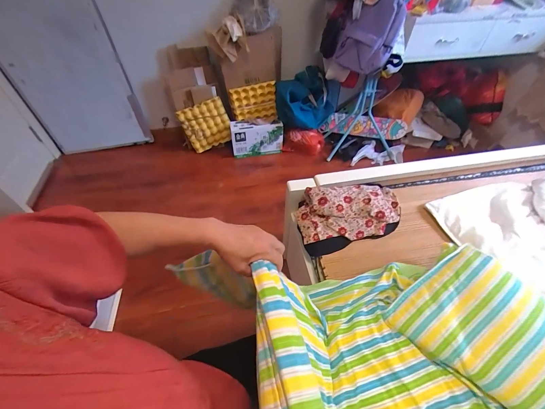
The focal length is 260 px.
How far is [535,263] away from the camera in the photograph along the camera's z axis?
0.75 metres

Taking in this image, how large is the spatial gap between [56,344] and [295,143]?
5.302ft

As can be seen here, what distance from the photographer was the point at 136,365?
263 millimetres

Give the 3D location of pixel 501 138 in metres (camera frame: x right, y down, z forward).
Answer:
(1.429, -0.415, 1.637)

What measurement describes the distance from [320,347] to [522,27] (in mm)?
1827

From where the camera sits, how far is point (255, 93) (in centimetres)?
160.8

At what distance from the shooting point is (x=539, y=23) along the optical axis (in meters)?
1.32

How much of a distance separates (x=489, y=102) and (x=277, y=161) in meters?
1.41

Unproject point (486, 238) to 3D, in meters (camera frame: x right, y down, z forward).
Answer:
(0.659, 0.104, 0.809)

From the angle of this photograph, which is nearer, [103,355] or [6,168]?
[103,355]

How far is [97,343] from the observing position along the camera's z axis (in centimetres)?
25.2

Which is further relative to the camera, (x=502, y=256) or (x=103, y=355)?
(x=502, y=256)

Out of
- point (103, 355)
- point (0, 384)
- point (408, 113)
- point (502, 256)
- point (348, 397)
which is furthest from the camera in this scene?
point (408, 113)

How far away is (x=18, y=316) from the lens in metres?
0.21

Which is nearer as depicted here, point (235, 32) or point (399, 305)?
point (399, 305)

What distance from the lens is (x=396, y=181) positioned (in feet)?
3.17

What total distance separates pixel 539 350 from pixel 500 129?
165.0 cm

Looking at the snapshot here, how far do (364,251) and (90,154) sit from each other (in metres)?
1.97

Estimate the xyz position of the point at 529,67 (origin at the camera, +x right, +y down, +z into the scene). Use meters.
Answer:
(1.451, -0.775, 1.477)

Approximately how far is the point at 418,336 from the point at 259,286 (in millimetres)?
424

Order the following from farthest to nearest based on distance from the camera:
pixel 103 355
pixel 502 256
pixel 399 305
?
pixel 502 256 → pixel 399 305 → pixel 103 355

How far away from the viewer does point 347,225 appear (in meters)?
0.82

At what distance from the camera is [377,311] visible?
25.67 inches
